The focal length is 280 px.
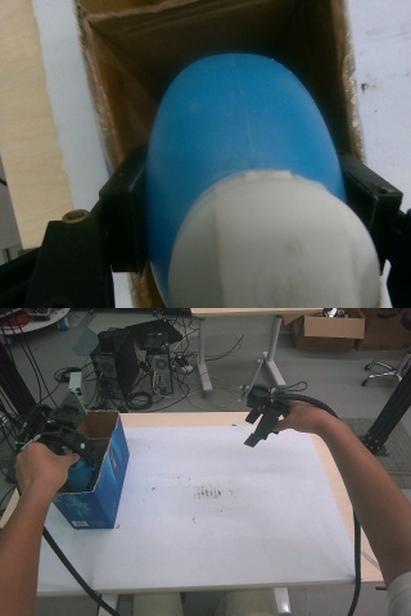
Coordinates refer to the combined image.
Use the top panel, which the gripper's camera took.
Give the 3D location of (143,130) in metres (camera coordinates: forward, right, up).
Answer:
(0.149, -0.033, 0.013)

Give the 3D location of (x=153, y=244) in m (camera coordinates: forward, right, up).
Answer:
(0.080, -0.015, -0.026)

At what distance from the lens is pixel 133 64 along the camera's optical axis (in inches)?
5.85

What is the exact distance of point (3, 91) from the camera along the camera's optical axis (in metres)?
0.302

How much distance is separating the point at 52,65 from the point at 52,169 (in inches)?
4.27

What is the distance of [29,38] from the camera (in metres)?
0.293

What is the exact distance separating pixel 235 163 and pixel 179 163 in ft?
0.054

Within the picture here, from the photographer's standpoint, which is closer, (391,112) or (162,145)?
(162,145)

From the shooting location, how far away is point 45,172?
30.1 centimetres

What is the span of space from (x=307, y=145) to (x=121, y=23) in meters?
0.088

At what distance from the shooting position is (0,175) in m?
0.993

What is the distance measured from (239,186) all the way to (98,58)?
86mm

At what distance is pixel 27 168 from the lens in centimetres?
30.4

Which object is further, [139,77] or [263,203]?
[139,77]

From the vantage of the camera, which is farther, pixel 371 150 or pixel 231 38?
pixel 371 150

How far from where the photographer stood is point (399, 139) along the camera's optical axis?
0.840 ft

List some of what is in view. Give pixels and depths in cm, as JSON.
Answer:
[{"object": "white cap", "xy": [274, 248], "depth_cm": 5.2}]

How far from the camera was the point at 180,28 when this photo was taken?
12.8 cm
